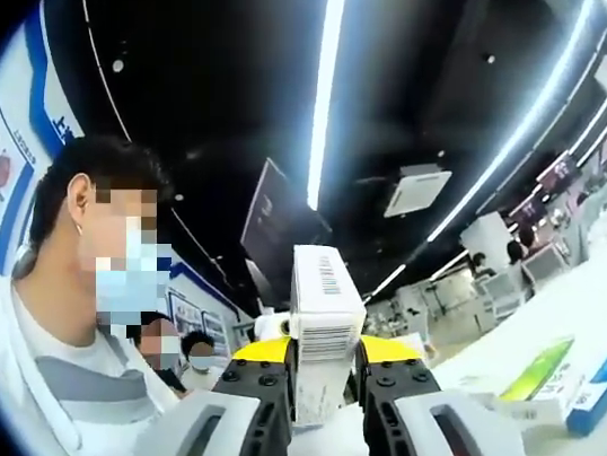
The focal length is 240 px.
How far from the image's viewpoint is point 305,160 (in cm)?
258.8

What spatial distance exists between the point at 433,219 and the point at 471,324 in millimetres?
2218

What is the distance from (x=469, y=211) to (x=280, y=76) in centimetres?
449.6

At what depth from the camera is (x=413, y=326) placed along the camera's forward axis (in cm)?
250.7

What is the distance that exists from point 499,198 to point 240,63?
5356mm

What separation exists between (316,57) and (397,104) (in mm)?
1039

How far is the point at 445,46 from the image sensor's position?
156.8 centimetres

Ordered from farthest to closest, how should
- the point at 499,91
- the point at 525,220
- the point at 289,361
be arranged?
the point at 525,220, the point at 499,91, the point at 289,361

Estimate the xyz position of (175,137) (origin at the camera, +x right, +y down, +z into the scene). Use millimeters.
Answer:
(-1269, -885, 1991)

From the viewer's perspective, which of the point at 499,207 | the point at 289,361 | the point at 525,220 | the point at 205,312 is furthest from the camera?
the point at 499,207

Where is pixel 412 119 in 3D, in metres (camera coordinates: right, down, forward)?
(1.226, -1.265, 2.350)

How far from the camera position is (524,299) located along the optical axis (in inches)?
62.46

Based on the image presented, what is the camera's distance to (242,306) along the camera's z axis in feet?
17.01

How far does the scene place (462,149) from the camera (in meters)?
2.84

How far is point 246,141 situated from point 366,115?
1254mm

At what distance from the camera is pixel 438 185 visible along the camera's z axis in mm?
3339

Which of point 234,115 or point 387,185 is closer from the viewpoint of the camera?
point 234,115

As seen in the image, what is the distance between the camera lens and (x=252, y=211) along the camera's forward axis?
3.614 ft

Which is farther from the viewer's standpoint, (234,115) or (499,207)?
(499,207)

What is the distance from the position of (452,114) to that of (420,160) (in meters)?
0.82

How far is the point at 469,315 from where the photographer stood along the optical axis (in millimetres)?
3558

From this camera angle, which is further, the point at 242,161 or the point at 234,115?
the point at 242,161

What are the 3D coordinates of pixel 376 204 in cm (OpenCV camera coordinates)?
(110.2, -35.5, 352.0)
